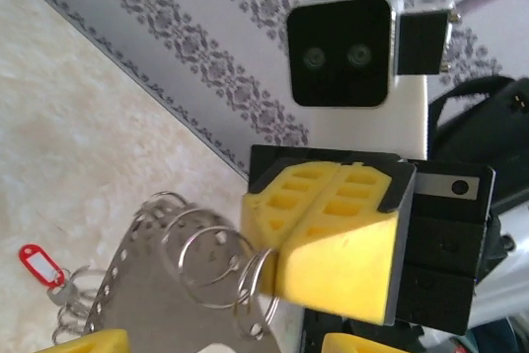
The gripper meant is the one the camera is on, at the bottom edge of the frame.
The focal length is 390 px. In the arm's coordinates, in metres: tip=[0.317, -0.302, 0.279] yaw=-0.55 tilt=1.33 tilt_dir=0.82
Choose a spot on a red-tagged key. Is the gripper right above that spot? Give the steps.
Red-tagged key: at (34, 257)
Spot straight below the gripper: below the image
Offset right in the image ≈ -0.023 m
Offset up in the image ≈ 0.178 m
Image right, in the arm's axes = (cos(yaw), sin(yaw)) = (cos(-0.55), sin(-0.55)) = (0.853, -0.523)
Image up, in the arm's axes = (-sin(yaw), cos(yaw)) = (0.523, 0.853)
Move = offset right · image right + offset up · image up = -0.023 · (0.853, -0.523) + 0.178 · (0.523, 0.853) = (0.073, 0.164) m
Target = tip + move = (0.317, -0.302) + (0.073, 0.164) = (0.390, -0.138) m
Distance to move = √(0.073² + 0.164²) = 0.180 m
Lined up (within 0.02 m)? 0.180 ≥ 0.02, so no
